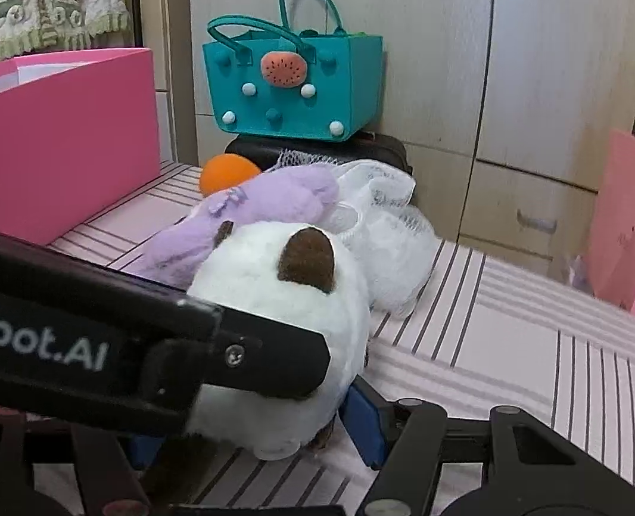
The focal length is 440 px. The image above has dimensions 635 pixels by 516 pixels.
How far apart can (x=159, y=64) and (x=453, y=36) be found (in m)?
0.84

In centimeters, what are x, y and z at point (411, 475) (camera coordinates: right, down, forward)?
(1.7, 3.7, 7.0)

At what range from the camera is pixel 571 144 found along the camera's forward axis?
0.83m

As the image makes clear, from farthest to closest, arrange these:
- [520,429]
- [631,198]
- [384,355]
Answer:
[631,198]
[384,355]
[520,429]

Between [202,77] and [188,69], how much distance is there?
0.24m

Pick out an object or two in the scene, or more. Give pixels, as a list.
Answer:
- white plush toy (284,311)

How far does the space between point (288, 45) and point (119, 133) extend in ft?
1.79

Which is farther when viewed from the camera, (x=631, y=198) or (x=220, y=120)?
(x=220, y=120)

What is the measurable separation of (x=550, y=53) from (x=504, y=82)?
12.6 centimetres

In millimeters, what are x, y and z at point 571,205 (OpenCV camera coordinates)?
(584, -126, 892)

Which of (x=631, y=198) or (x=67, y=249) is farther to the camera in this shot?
(x=631, y=198)

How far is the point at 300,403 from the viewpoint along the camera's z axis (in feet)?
0.40

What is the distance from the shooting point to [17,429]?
6.9 centimetres

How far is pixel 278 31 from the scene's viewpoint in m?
0.70

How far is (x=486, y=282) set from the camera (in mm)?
266

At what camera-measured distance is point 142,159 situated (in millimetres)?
331

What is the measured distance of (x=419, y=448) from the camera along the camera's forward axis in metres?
0.08

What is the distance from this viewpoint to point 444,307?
0.24 meters
